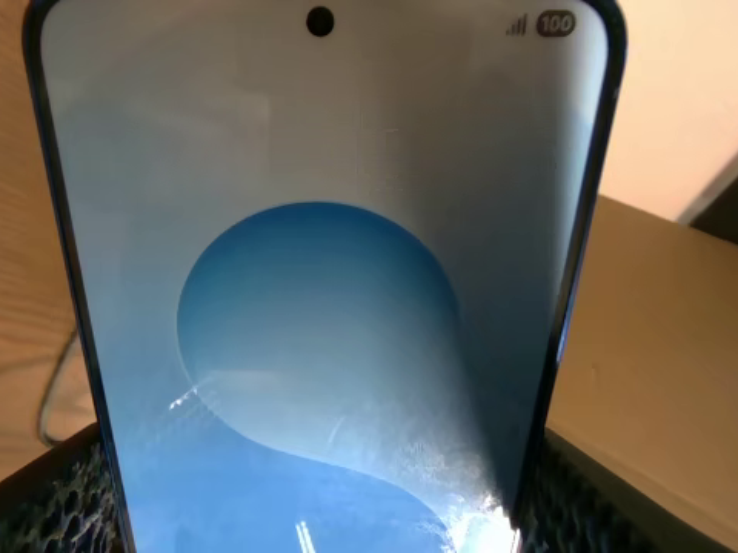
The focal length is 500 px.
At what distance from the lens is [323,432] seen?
0.085 m

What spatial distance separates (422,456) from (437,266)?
3.5cm

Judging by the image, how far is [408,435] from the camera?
8.6 cm

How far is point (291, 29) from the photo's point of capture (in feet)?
0.206

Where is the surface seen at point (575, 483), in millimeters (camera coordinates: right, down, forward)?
(31, 32, 79)

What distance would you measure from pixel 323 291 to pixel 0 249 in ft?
0.964

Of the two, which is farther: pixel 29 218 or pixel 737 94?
pixel 737 94

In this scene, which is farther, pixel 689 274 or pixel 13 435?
pixel 689 274

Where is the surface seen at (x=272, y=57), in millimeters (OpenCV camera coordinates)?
(-13, -28, 64)

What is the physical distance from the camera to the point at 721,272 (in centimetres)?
86.4

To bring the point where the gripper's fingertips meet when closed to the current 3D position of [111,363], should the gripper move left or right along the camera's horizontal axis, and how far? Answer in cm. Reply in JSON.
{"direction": "left", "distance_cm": 3.3}

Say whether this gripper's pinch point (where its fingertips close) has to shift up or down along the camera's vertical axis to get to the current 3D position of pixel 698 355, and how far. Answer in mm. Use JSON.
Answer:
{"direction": "down", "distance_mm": 94}

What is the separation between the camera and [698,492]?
2.627 feet

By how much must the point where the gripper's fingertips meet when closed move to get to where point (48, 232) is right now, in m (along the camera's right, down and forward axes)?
(-0.194, -0.062, 0.204)

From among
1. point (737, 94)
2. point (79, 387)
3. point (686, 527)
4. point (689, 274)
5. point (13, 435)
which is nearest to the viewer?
point (686, 527)

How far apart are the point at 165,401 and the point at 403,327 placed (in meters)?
0.042

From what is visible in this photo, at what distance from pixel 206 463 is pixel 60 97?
0.206 ft

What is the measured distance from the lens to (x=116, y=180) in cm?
6.8

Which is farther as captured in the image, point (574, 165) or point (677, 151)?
point (677, 151)

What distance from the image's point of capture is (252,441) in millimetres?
85

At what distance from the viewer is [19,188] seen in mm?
271

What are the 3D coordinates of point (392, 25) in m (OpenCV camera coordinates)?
(0.003, -0.032, 0.063)

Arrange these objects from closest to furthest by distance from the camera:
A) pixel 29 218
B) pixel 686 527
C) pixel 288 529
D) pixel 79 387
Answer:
1. pixel 686 527
2. pixel 288 529
3. pixel 29 218
4. pixel 79 387

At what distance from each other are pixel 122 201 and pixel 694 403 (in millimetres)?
961

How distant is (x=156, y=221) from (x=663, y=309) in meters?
0.963

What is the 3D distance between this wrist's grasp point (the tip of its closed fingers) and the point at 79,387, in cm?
37.0

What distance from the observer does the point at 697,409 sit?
827mm
